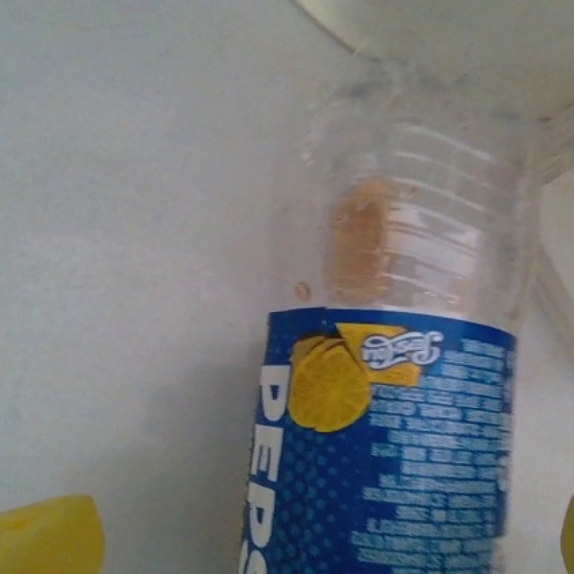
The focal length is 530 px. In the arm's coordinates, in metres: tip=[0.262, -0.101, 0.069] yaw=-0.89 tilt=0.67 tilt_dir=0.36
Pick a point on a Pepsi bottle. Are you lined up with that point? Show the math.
Pepsi bottle: pixel (377, 473)
Where the gripper would land if lowered straight down: (332, 521)
Offset right in the image ≈ 0.008 m
Offset up in the image ≈ 0.008 m
Image right, in the arm's axes = (cos(yaw), sin(yaw)) = (cos(-0.89), sin(-0.89)) = (0.629, -0.777)
Image up, in the arm's axes = (-sin(yaw), cos(yaw)) = (0.777, 0.629)
Move = offset right · image right + offset up · image up = 0.008 · (0.629, -0.777) + 0.008 · (0.777, 0.629) = (0.011, -0.001) m
Target = tip + move = (0.262, -0.101) + (0.011, -0.001) = (0.273, -0.102) m
Distance to move = √(0.011² + (-0.001)²) = 0.011 m
Lined up (within 0.02 m)? 0.011 < 0.02, so yes
